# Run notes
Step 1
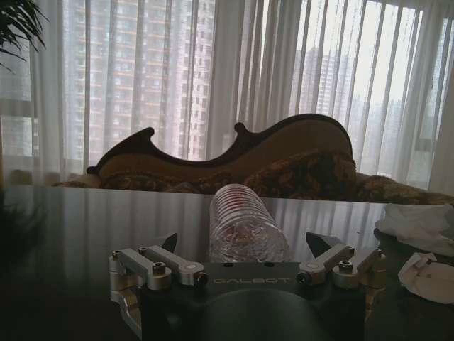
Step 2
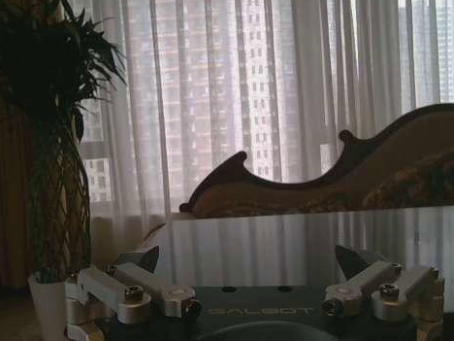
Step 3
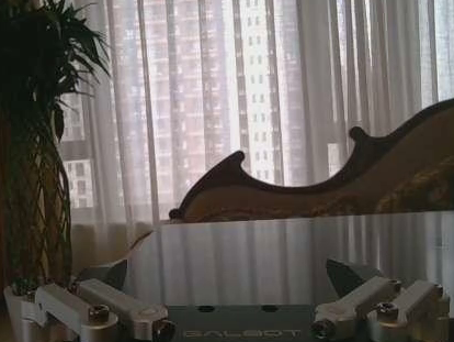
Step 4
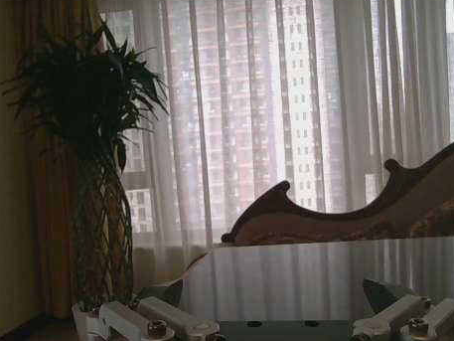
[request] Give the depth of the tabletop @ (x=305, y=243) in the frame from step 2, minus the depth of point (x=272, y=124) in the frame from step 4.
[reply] -2.06 m
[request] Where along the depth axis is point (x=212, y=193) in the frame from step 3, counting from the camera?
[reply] 2.02 m
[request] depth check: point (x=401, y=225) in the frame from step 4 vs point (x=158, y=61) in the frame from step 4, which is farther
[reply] point (x=158, y=61) in the frame from step 4
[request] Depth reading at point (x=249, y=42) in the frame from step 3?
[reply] 2.58 m
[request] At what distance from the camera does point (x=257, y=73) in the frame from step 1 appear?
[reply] 2.33 m
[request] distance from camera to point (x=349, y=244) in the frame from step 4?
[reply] 0.71 m
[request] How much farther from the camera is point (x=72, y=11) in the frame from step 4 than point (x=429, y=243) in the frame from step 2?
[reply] 2.13 m
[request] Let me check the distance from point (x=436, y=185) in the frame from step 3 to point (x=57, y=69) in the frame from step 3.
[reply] 1.70 m
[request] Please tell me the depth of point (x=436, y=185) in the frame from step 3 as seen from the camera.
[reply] 1.77 m
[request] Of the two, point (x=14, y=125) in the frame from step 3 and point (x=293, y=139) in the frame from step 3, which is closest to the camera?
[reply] point (x=14, y=125) in the frame from step 3
